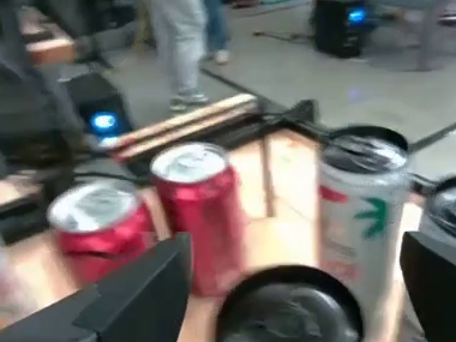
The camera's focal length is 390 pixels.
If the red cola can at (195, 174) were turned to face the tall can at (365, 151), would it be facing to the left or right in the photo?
right

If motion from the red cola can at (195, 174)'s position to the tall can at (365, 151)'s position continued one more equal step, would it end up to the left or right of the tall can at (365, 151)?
right

